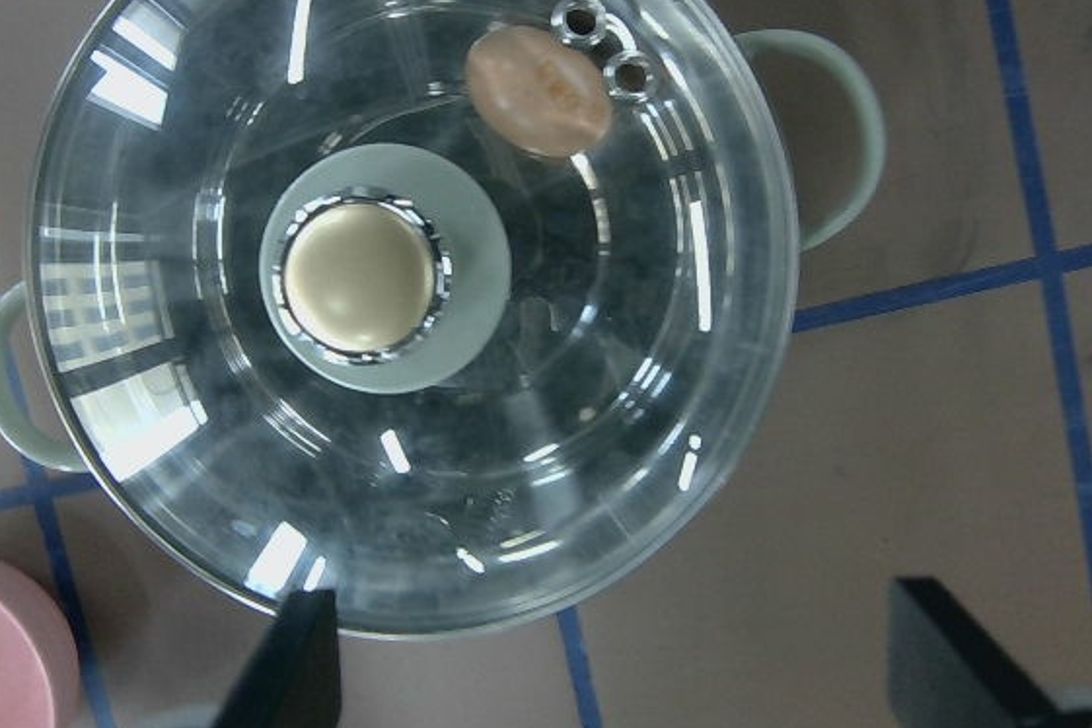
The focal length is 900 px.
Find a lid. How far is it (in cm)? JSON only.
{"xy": [413, 232], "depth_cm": 21.1}
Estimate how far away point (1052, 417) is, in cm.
39.5
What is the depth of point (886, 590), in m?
0.406
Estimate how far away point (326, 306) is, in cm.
21.1
